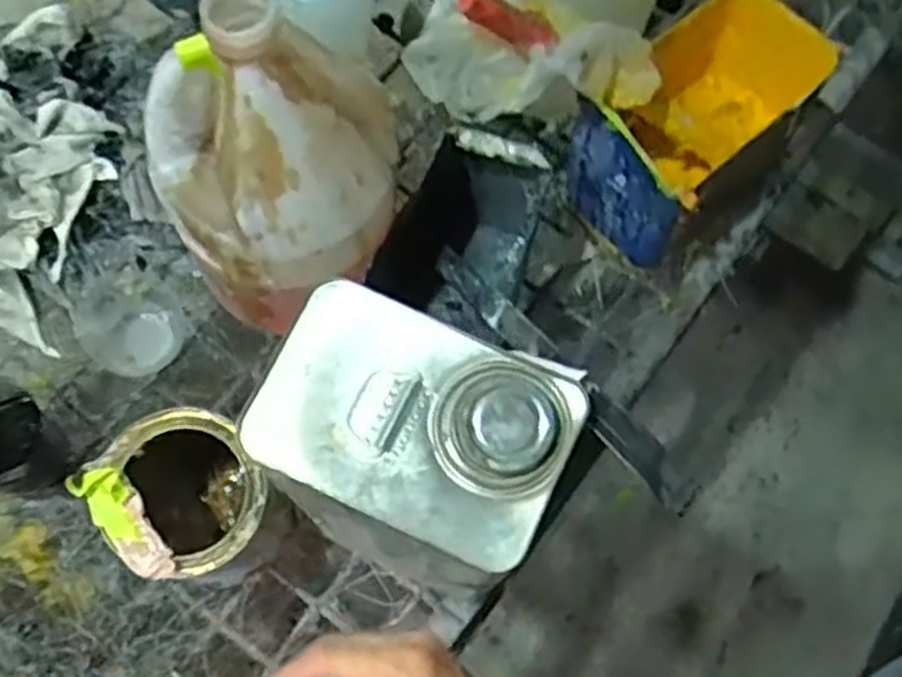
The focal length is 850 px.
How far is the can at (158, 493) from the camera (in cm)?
58.7
